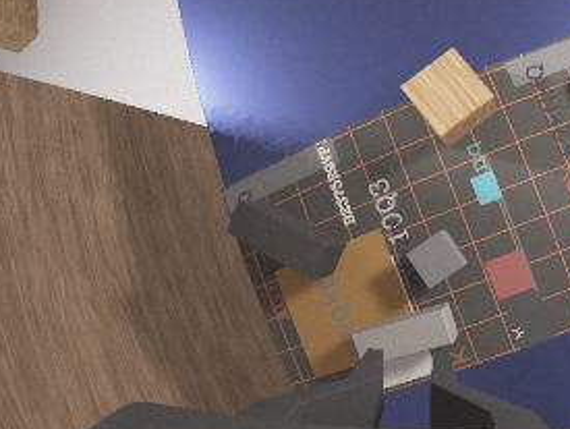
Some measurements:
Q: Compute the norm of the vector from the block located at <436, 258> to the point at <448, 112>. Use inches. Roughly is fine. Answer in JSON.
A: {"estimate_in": 5}
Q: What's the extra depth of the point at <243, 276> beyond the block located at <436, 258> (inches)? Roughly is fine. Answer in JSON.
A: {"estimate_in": 28}
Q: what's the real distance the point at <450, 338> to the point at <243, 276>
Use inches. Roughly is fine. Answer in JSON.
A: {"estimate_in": 30}
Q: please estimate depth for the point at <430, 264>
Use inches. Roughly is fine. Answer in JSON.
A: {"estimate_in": 16}
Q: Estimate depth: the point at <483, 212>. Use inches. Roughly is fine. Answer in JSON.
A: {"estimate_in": 17}
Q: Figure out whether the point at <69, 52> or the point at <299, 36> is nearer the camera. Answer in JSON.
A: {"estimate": "point at <299, 36>"}
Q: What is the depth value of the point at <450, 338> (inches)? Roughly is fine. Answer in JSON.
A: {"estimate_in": 16}
